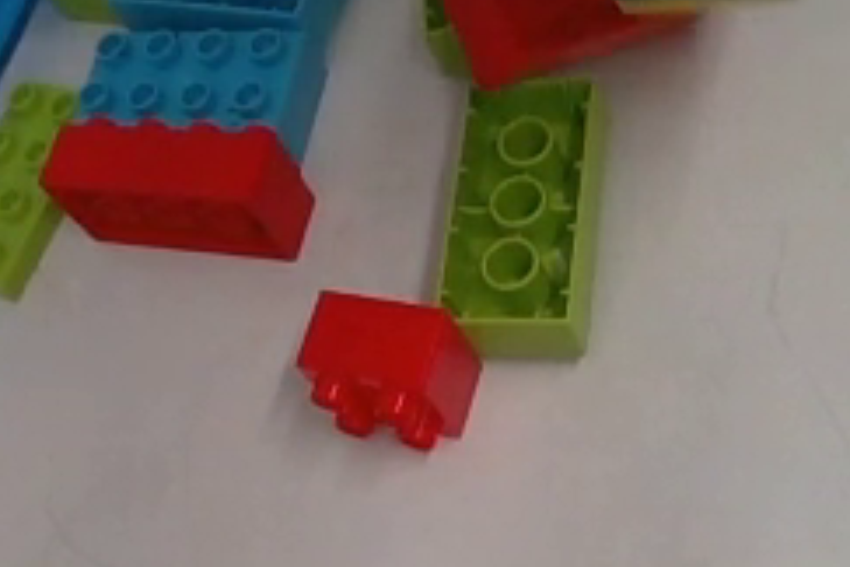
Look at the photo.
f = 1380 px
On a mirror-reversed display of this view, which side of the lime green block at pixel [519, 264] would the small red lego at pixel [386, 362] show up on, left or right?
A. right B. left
A. right
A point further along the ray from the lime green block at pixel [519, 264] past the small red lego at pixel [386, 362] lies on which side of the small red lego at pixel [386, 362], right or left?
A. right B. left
B. left
